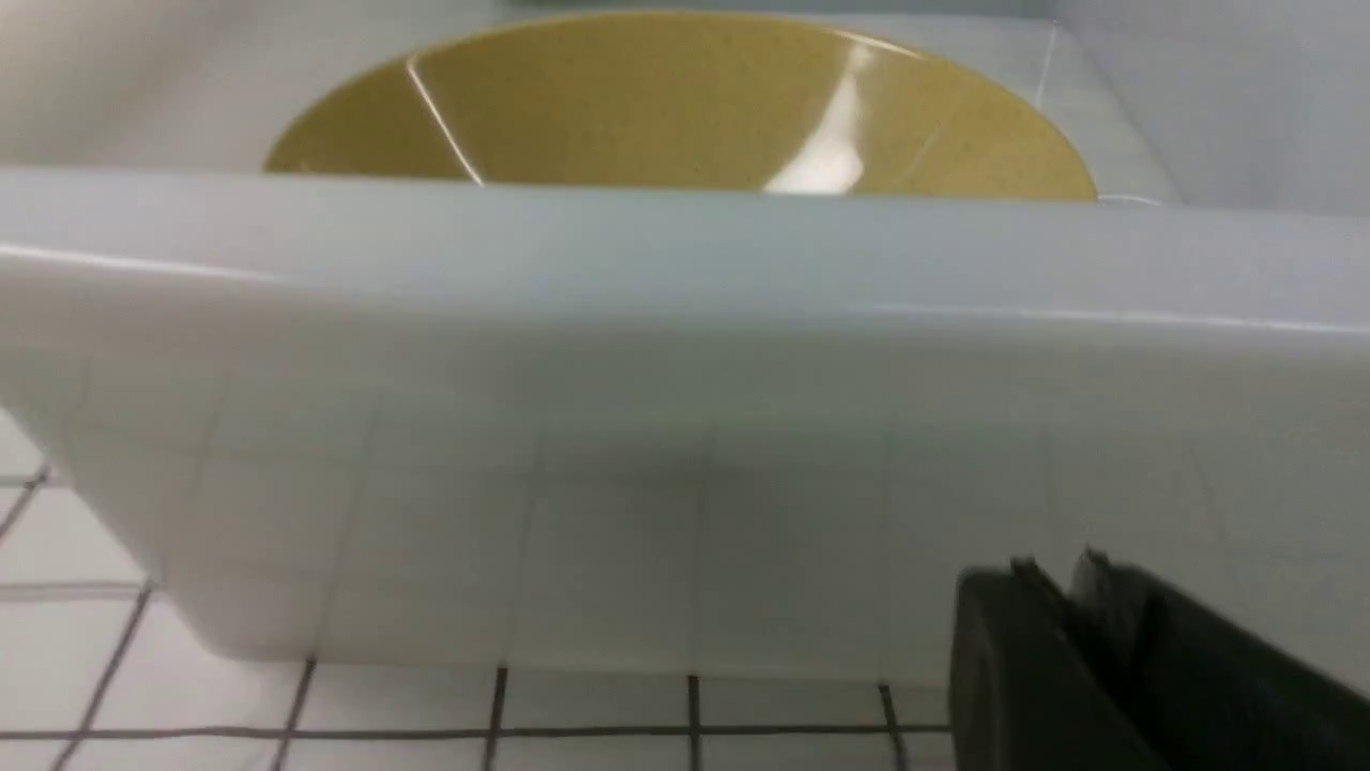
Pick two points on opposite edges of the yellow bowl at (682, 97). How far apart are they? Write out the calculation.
Physical size ≈ 21.4 cm
Opposite edges: (335, 90), (1035, 110)
Apparent size = sqrt((1035 - 335)^2 + (110 - 90)^2) = 700 px
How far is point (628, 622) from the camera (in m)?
0.210
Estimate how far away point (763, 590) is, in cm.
19.3
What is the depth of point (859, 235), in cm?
13.2
